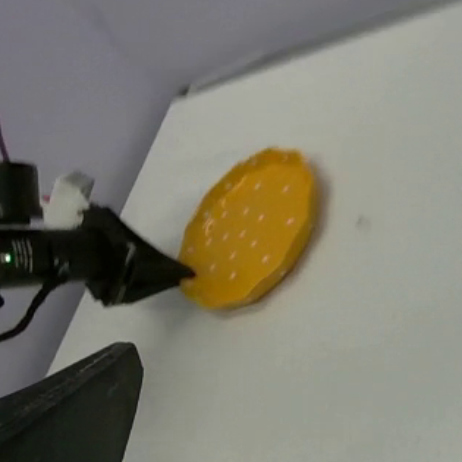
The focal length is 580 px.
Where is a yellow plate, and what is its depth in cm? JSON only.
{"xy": [247, 233], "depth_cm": 61.4}
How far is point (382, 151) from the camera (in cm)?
55.9
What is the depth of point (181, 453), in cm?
54.3
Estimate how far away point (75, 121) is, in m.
0.863
